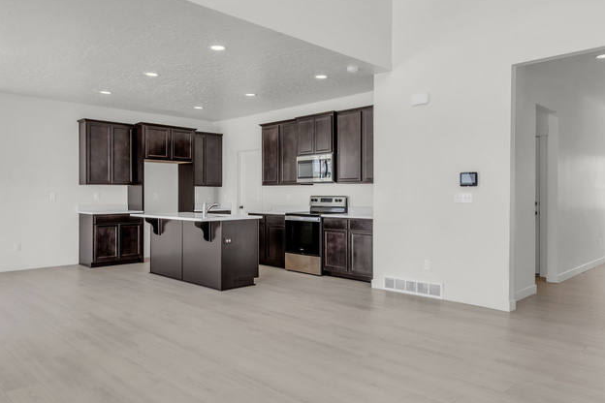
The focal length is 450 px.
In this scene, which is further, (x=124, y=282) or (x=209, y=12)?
(x=124, y=282)

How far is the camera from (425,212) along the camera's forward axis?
515 cm

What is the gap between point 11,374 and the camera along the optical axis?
292 centimetres

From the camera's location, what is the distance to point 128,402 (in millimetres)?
2538

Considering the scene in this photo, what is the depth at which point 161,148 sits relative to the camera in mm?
8131

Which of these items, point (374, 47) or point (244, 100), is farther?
point (244, 100)

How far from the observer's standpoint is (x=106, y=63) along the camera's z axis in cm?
519

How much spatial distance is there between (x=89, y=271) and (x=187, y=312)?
124 inches

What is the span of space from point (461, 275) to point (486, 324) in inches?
33.1

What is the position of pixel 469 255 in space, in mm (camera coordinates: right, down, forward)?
(1748, 563, 4791)

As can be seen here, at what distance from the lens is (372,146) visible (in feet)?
21.1

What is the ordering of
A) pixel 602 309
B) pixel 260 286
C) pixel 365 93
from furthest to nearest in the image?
pixel 365 93
pixel 260 286
pixel 602 309

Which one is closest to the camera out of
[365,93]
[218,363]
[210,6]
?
[218,363]

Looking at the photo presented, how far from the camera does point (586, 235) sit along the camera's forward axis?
7.25m

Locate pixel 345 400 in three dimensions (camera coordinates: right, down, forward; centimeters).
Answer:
(24, 112, 257)

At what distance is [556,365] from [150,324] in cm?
322

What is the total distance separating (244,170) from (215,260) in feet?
12.0

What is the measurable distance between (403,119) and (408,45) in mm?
863

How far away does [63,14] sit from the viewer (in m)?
3.79

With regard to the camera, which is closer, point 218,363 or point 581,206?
point 218,363

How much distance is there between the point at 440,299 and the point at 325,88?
334cm

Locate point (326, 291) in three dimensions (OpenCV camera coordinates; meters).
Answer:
(0.29, 1.10, 5.55)

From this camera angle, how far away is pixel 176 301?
4.91 meters
